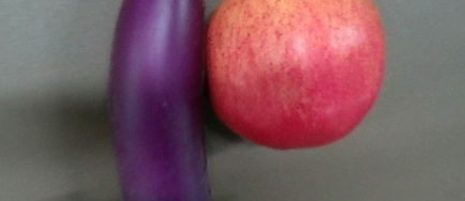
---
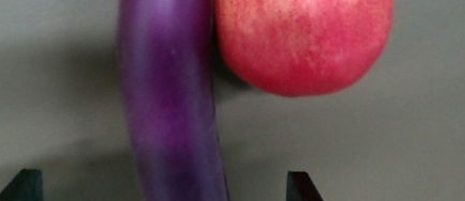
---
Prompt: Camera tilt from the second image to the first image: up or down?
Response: up

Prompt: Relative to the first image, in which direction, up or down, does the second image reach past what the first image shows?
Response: down

